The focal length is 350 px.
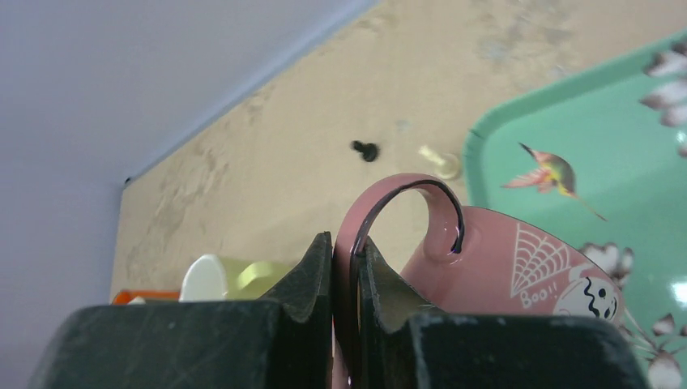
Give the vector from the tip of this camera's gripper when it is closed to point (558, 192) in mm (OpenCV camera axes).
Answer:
(159, -31, 115)

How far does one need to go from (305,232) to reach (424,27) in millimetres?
269

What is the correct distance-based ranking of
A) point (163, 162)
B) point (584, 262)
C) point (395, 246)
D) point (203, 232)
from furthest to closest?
1. point (163, 162)
2. point (203, 232)
3. point (395, 246)
4. point (584, 262)

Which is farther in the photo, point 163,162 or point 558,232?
point 163,162

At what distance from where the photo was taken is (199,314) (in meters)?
0.034

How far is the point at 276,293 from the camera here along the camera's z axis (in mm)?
85

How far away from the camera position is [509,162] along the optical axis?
0.291 meters

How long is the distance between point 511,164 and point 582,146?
5.1cm

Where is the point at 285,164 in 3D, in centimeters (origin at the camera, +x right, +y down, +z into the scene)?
(-8.8, -4.8, 48.0)

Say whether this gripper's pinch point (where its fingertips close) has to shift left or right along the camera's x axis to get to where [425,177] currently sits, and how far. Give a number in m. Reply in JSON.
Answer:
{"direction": "right", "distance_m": 0.031}

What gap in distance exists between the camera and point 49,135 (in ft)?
2.254

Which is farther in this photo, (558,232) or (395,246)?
(395,246)

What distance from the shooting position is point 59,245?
0.779m

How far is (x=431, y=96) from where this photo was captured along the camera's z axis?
357 mm

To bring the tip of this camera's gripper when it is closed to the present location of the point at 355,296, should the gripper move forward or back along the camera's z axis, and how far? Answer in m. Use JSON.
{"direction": "back", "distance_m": 0.040}

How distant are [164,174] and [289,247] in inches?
16.95

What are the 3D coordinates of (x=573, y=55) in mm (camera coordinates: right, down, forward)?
(180, -116, 281)

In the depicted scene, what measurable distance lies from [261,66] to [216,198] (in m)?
0.224

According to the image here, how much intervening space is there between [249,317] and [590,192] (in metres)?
0.284

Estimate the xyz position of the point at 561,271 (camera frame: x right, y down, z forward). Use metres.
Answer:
(0.076, 0.026, 0.126)

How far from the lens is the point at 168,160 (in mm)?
724

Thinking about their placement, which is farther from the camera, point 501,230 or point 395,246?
point 395,246

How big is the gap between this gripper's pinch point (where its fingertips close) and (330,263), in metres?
0.040

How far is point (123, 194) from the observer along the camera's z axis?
847 millimetres

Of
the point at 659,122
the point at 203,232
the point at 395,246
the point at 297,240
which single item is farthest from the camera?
the point at 203,232

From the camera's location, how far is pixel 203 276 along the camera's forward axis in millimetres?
359

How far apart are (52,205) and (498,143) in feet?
3.099
